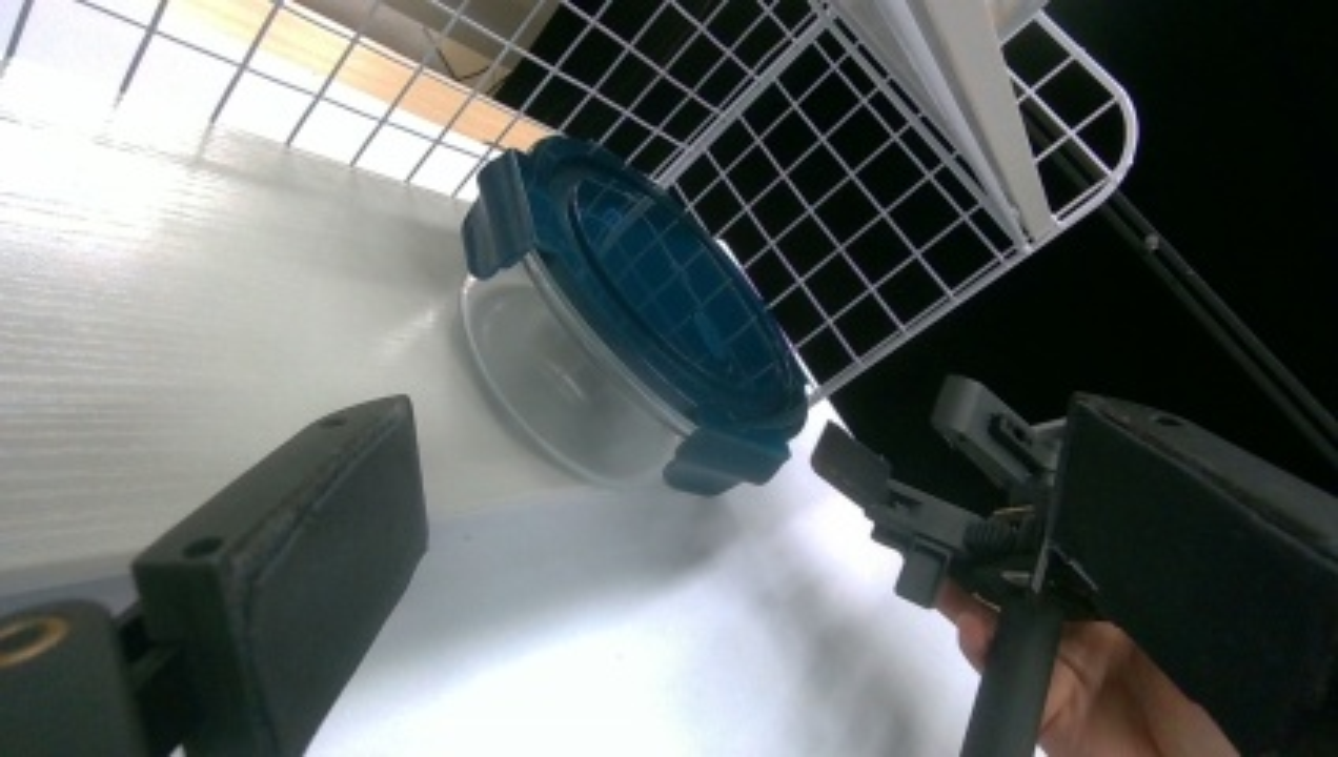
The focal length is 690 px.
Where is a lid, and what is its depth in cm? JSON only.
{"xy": [657, 291], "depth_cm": 28.2}
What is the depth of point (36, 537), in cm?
13.2
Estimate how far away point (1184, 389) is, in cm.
105.9
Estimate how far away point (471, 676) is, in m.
0.194
